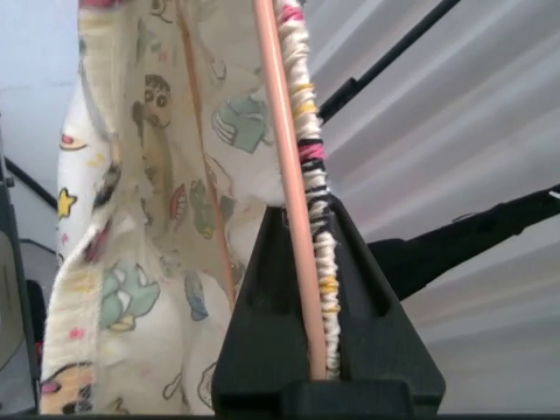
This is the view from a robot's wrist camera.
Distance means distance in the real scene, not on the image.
the spot at pixel [449, 141] → the spot at pixel [501, 60] length	0.29m
deeper object, the spot at pixel [37, 217] vs the spot at pixel [449, 141]	the spot at pixel [449, 141]
distance camera to the spot at pixel [408, 86]	1.42m
